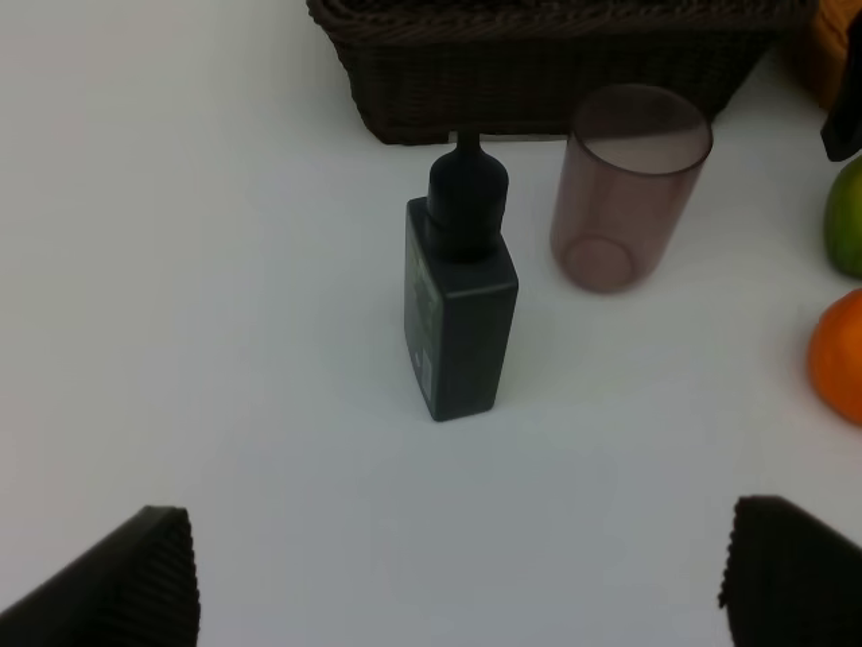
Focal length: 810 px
Q: gripper has to go right for the mauve cup?
A: yes
Q: need to line the fingers up with the orange seen at (837, 343), which way, left or right?
A: right
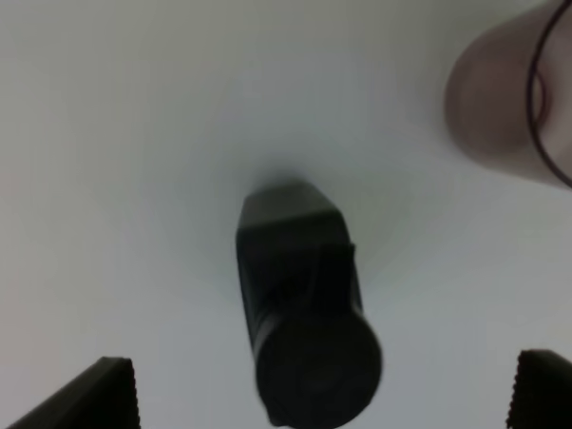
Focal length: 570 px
Q: gripper has to go right for the mauve cup?
A: yes
